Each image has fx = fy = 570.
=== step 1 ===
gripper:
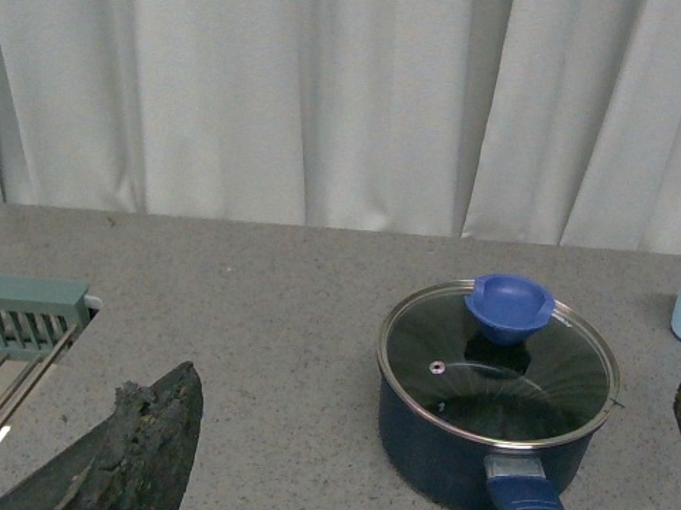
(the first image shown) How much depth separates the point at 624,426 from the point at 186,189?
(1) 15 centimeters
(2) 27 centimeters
2
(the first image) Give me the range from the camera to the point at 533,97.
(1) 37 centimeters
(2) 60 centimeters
2
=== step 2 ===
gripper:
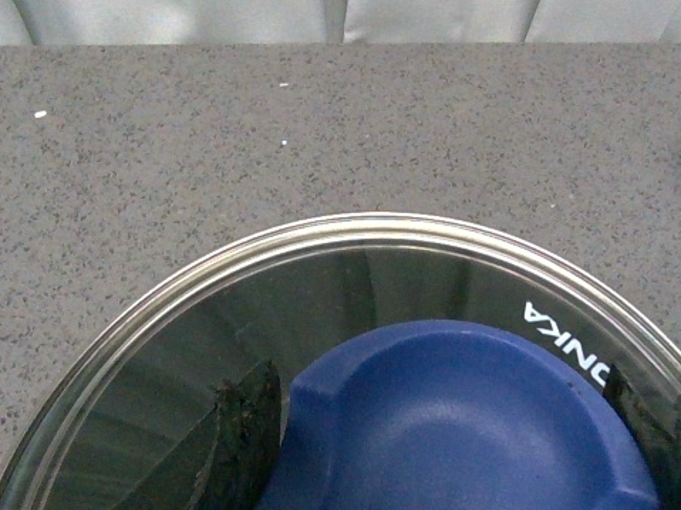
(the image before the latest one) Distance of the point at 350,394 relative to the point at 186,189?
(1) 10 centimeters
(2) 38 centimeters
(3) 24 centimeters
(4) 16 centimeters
2
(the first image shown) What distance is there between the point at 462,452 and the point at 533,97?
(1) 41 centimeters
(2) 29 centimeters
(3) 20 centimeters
1
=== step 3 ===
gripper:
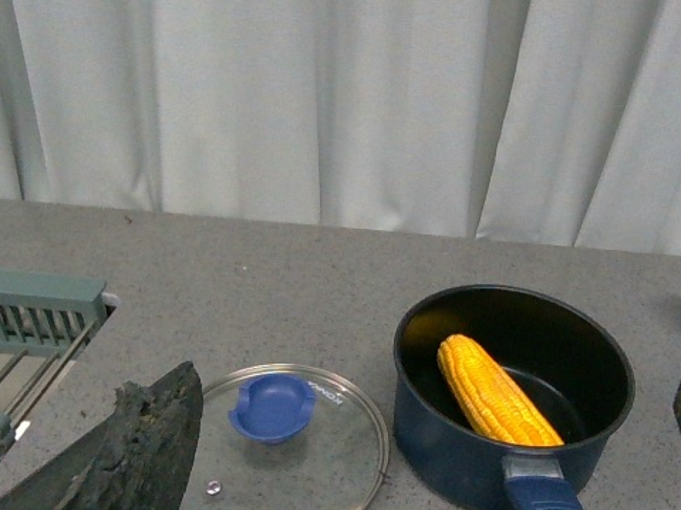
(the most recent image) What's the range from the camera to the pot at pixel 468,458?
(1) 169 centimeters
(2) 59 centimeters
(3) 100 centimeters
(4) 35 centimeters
4
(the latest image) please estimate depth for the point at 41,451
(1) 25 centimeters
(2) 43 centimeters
2
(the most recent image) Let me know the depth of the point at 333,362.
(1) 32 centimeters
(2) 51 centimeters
2
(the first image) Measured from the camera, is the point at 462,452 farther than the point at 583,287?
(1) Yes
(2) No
2
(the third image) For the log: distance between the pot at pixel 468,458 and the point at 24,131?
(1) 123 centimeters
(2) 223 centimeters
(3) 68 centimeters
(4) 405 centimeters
3
